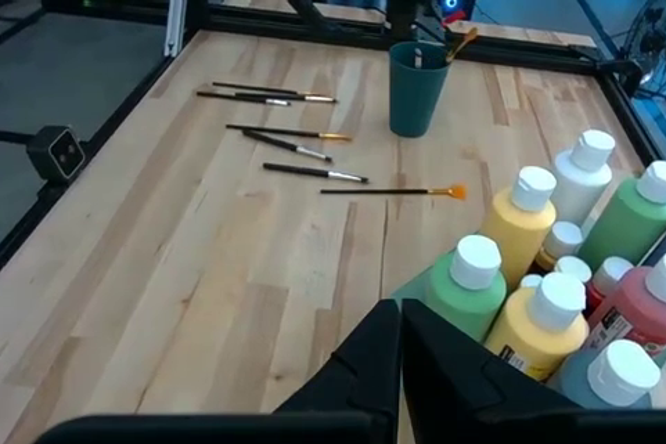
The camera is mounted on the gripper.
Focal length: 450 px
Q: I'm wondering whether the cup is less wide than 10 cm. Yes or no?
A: Yes.
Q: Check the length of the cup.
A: I'd guess 12.0 cm.
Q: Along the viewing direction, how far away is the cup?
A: It's about 56.3 cm away.
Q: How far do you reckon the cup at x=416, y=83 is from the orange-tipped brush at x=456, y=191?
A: Somewhere around 14.5 cm.
